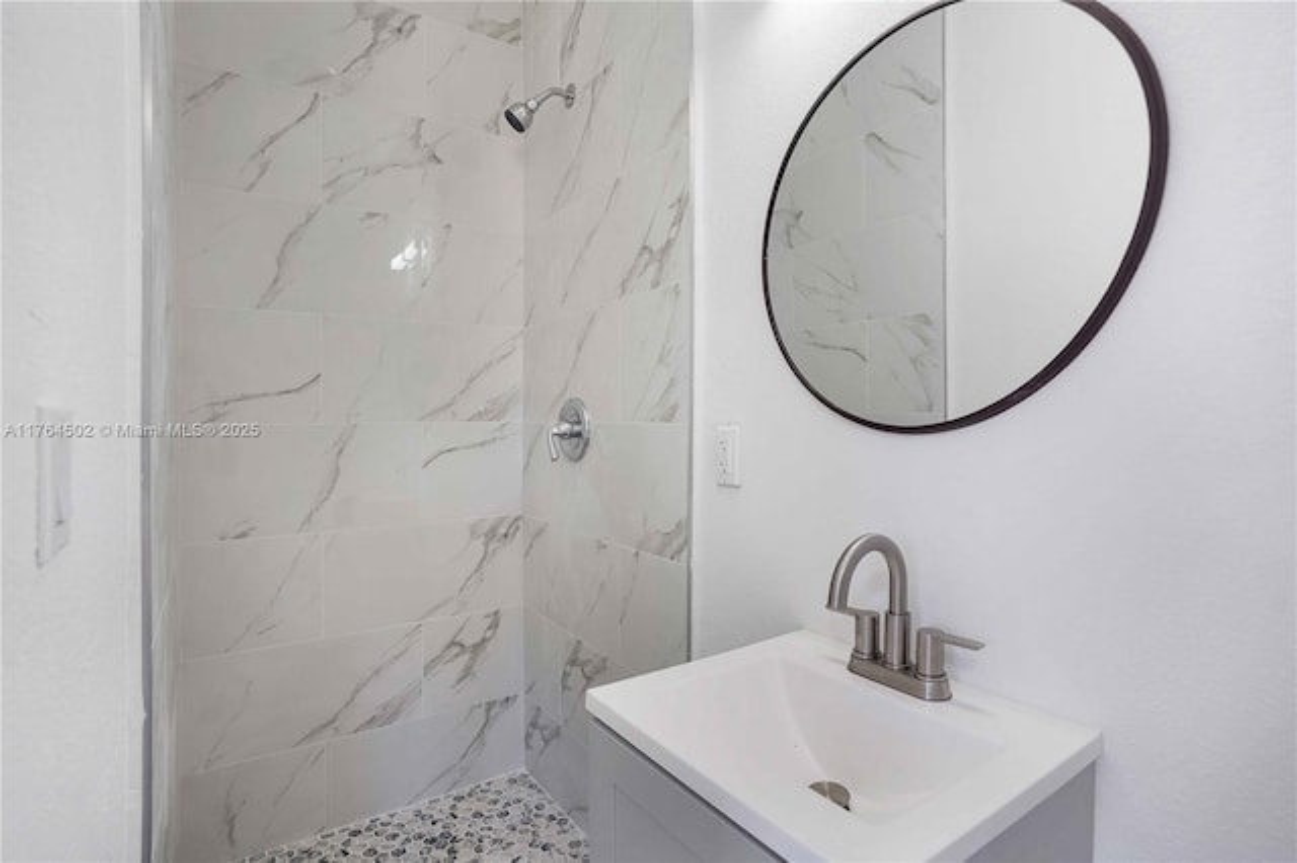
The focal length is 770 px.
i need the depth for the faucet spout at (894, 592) 90.2 cm
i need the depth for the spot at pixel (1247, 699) 69.3 cm
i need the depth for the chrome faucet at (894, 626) 89.9 cm
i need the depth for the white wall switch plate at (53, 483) 54.8 cm
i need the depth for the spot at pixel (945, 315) 91.8 cm
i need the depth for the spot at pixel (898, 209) 96.5 cm
